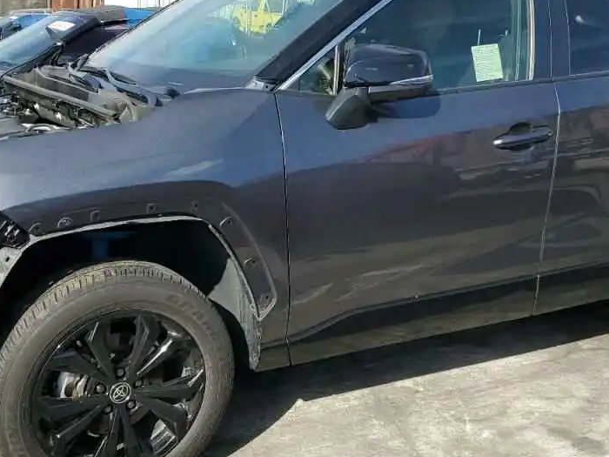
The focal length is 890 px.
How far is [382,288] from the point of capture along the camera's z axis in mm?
3483

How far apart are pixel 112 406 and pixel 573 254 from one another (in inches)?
84.1

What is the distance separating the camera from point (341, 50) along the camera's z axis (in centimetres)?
337

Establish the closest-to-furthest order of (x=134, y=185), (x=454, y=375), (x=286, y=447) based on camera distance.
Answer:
(x=134, y=185) < (x=286, y=447) < (x=454, y=375)

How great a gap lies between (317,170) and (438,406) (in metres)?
1.42

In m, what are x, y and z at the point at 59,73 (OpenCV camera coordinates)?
(-1.06, -0.67, 3.90)

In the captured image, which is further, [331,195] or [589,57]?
[589,57]

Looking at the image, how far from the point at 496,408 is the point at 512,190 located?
1.04 m

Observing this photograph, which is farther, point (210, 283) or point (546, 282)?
point (546, 282)

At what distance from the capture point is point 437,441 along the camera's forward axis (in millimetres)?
3698

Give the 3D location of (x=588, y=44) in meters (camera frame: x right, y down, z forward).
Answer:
(1.25, -0.80, 3.93)

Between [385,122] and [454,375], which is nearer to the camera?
[385,122]

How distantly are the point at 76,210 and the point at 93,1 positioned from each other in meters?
29.7

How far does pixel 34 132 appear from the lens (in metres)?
3.22

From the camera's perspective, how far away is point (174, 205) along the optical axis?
9.87 feet

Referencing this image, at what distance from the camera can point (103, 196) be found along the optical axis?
9.53 ft

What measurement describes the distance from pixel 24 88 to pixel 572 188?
7.82ft

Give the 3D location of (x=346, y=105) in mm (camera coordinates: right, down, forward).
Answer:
(154, -445, 3255)

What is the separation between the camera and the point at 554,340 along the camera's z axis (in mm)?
4863

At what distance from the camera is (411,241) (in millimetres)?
3479

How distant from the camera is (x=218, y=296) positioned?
3.36 m

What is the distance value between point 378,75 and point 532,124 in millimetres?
871

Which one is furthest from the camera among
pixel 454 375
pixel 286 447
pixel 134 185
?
pixel 454 375
